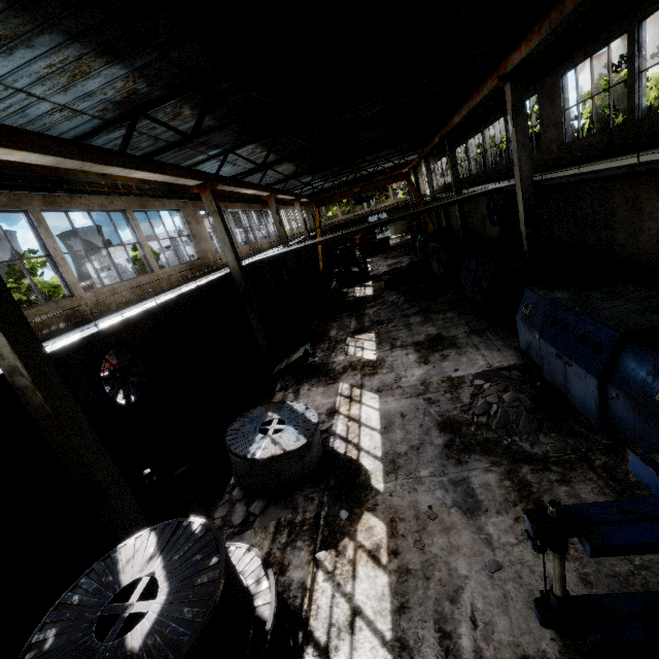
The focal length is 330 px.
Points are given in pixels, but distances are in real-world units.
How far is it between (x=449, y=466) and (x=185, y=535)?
14.9 ft

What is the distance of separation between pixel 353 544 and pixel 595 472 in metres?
4.04

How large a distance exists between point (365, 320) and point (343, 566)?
38.4 feet

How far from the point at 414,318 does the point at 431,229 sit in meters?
19.3

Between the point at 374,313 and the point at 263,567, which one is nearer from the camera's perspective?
the point at 263,567

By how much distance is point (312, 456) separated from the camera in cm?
698

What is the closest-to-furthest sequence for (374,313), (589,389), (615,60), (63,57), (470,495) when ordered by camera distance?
(470,495) < (589,389) < (63,57) < (374,313) < (615,60)

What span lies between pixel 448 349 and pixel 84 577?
385 inches

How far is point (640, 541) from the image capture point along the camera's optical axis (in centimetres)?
282

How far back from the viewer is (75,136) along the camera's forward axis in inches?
406

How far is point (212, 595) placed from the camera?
328 centimetres

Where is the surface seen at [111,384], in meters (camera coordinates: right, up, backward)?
(-7.39, -1.87, -11.19)

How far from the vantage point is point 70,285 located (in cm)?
1011

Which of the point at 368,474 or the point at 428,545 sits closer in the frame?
the point at 428,545

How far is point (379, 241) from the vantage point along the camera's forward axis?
946 inches

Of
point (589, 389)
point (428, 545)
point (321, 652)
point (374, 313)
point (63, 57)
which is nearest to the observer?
point (321, 652)

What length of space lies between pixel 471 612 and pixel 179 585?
345 cm

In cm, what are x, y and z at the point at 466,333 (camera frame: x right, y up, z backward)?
(474, -12, -1135)

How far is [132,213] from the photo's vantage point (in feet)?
44.3

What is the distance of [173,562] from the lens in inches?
150

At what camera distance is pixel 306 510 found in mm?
6230

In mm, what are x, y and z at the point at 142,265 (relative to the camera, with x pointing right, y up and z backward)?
(-21535, 7416, -37969)

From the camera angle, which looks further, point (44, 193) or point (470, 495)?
point (44, 193)
